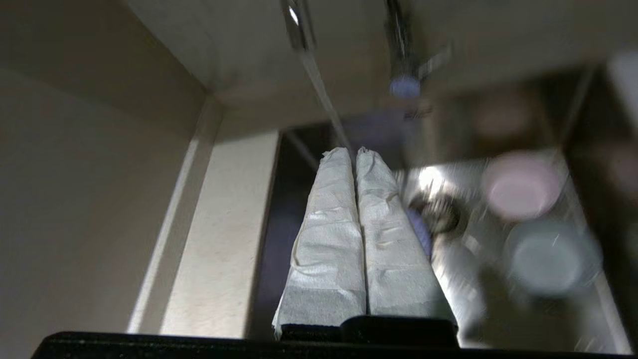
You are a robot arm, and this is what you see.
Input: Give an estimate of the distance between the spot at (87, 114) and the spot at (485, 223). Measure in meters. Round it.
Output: 0.69 meters
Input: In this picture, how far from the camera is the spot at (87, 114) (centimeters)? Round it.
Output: 47 centimeters
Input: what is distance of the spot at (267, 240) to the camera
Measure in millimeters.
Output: 534 millimeters
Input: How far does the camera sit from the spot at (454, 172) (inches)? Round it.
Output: 27 inches
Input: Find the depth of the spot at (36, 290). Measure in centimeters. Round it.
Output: 39 centimeters
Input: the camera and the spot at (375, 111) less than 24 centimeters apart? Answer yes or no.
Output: No
